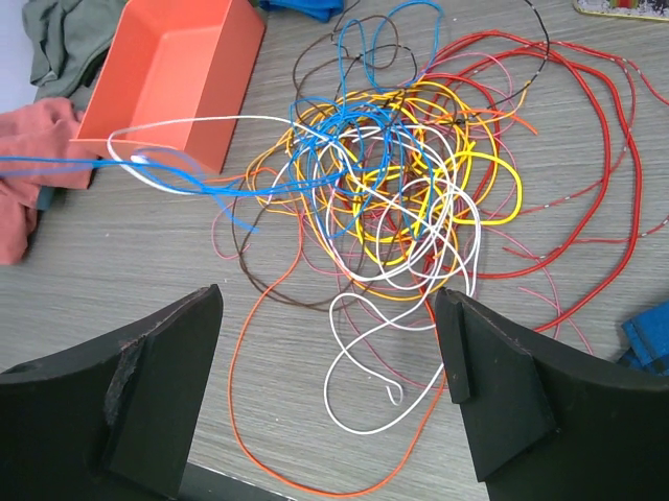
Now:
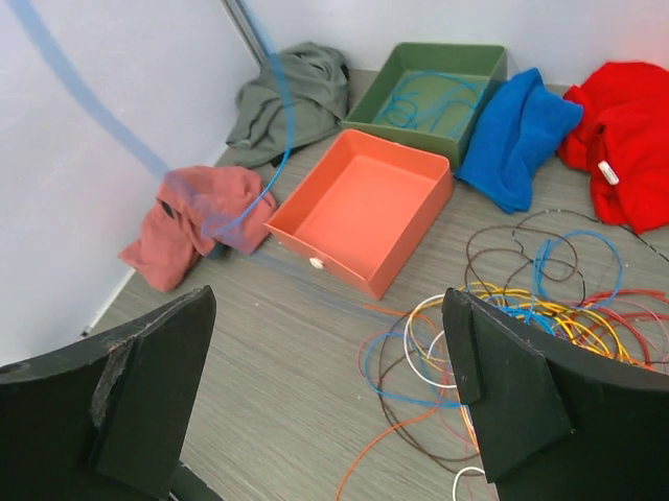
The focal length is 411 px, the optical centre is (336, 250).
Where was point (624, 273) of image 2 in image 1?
[454, 29]
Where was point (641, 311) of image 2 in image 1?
[478, 60]
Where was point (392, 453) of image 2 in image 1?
[270, 320]
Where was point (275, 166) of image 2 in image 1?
[88, 85]
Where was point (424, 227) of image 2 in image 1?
[241, 73]
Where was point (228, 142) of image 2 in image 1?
[33, 82]
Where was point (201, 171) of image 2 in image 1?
[0, 119]
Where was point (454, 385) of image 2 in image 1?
[311, 225]
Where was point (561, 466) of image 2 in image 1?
on the gripper
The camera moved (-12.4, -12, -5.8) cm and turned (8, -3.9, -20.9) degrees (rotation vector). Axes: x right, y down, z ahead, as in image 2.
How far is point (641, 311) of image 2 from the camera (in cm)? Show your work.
Match in image 1: (478, 60)
Lens distortion: small
With the camera's turn undone = (478, 60) rotated by (-8, 3.9, 20.9) degrees = (551, 186)
Parallax in y = 186 − 311 = -125 px
Pixels from centre = 186 − 250 = -64 px
Depth = (focal length × move down − pixels from centre × move ahead) ÷ parallax = (411 × (-12) − (-64) × (-5.8)) ÷ (-125) = (-4932 − 371.2) ÷ (-125) = -5303.2 ÷ (-125) = 42.4 cm
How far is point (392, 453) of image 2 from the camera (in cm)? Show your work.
Match in image 1: (270, 320)
Lens distortion: small
With the camera's turn undone = (270, 320) rotated by (-8, 3.9, 20.9) degrees = (265, 354)
Parallax in x = 265 − 392 = -127 px
Pixels from centre = 265 − 336 = -71 px
Depth = (focal length × move right − pixels from centre × move ahead) ÷ parallax = (411 × (-12.4) − (-71) × (-5.8)) ÷ (-127) = (-5096.4 − 411.8) ÷ (-127) = -5508.2 ÷ (-127) = 43.4 cm
